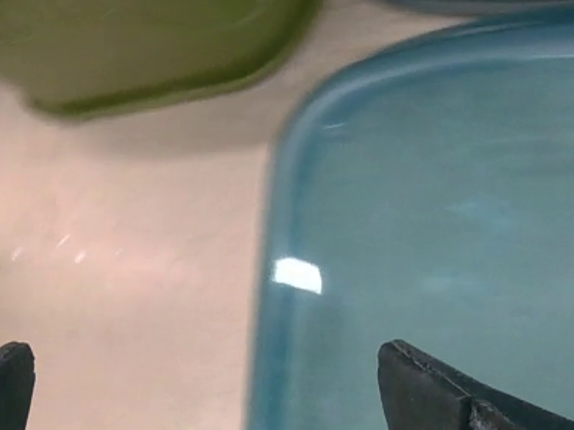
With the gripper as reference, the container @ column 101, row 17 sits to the left.
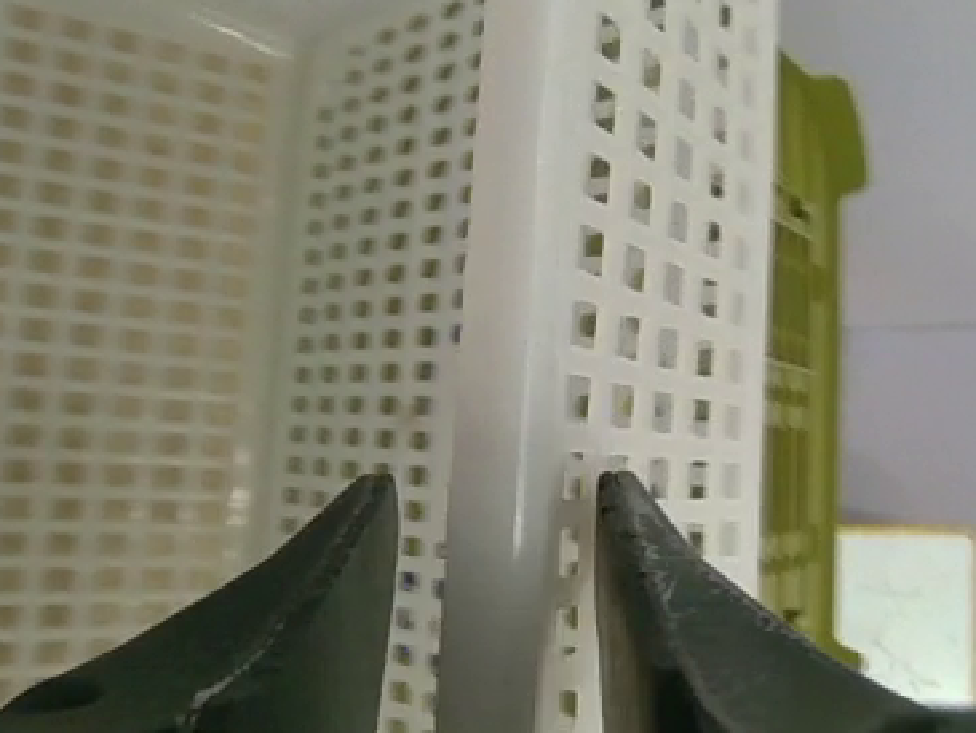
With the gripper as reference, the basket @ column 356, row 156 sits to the left.
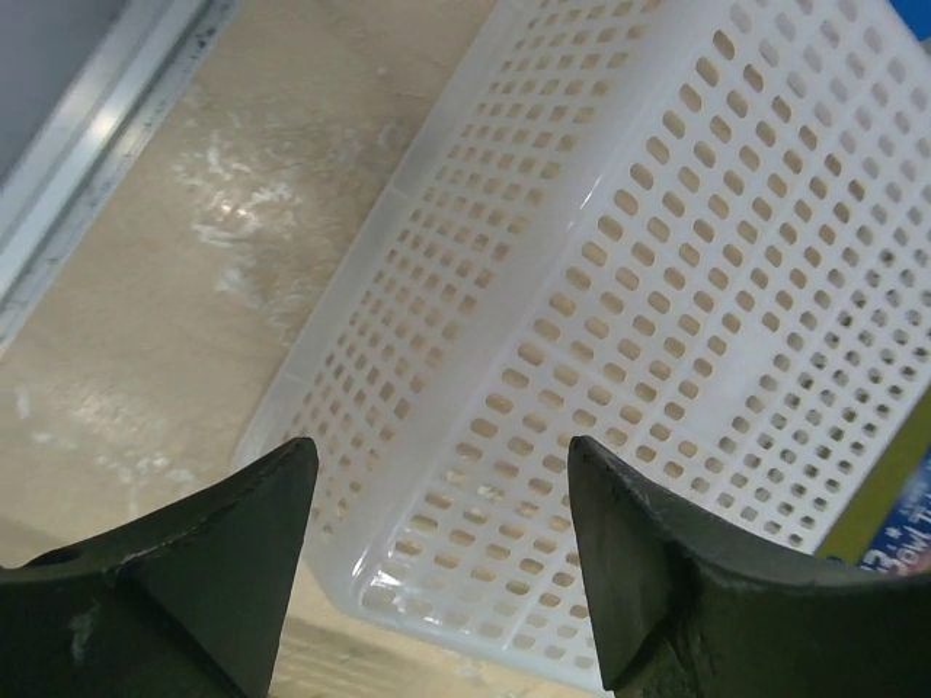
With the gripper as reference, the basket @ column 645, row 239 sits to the right.
